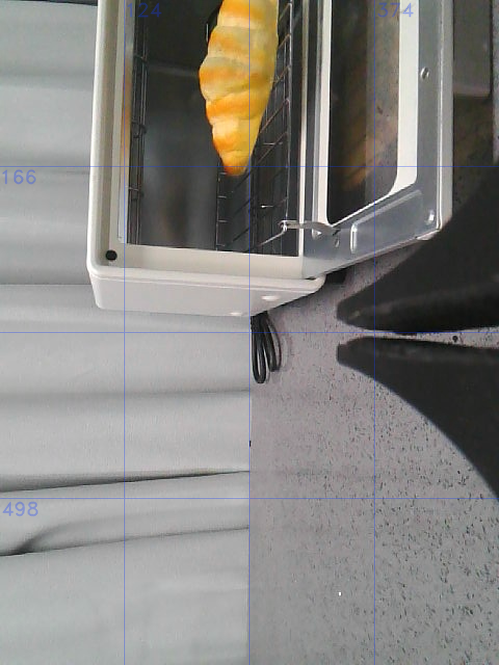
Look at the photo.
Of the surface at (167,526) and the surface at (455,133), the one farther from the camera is the surface at (167,526).
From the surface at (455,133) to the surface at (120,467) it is 525 millimetres.
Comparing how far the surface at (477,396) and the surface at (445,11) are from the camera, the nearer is the surface at (477,396).
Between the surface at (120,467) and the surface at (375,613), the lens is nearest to the surface at (375,613).
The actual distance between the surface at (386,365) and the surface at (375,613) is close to 341 millimetres.
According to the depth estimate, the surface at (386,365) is 88 millimetres from the camera.
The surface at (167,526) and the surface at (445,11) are 610 millimetres apart.
